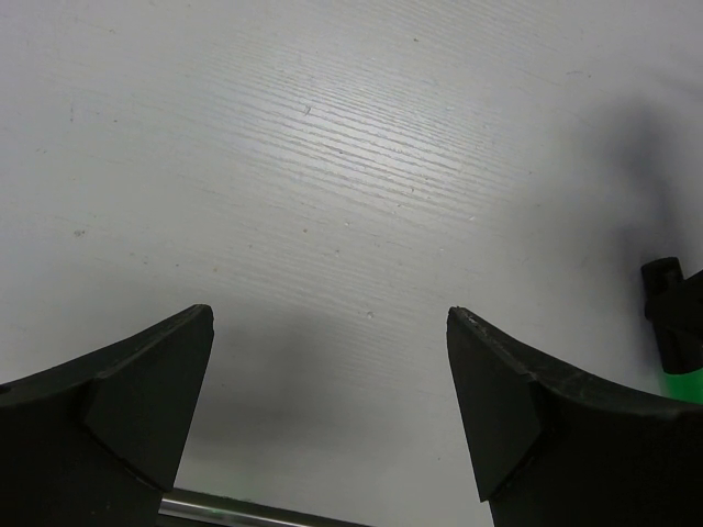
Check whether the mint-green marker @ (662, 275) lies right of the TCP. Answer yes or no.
Yes

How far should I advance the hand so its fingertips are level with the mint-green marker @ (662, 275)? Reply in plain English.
The axial distance from the jaws to the mint-green marker @ (662, 275) is 85 millimetres.

